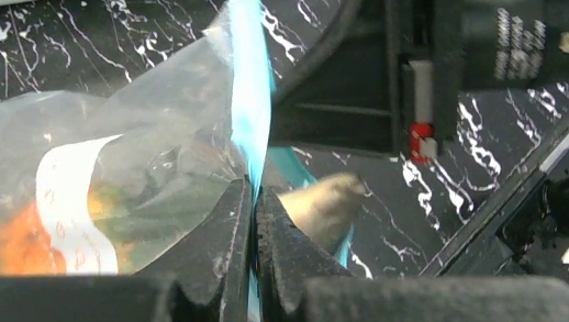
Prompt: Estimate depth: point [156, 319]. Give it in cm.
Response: It's about 3.6 cm away.

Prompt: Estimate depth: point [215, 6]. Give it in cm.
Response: It's about 50.8 cm away.

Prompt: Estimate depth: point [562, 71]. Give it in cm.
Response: It's about 19.4 cm away.

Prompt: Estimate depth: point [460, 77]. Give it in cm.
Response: It's about 19.0 cm away.

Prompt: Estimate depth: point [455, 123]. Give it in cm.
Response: It's about 20.2 cm away.

